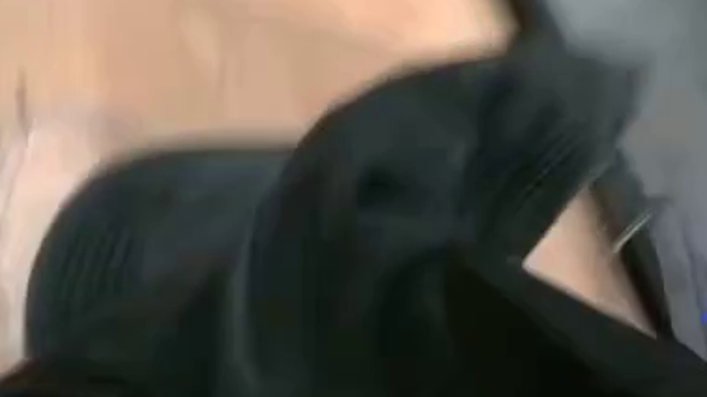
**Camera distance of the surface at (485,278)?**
3.5 inches.

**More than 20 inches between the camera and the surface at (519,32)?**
No.

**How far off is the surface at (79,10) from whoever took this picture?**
10.7 inches.

